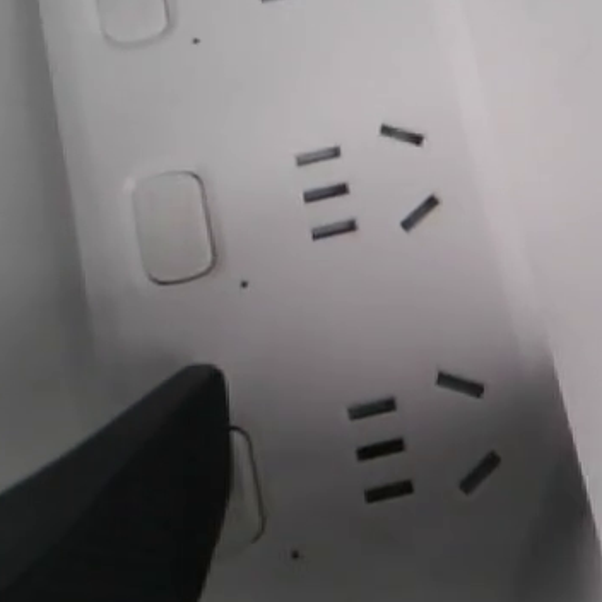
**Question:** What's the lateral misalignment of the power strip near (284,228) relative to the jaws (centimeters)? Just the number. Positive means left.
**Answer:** +2.2

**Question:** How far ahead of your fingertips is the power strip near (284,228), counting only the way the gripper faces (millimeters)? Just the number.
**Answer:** 29

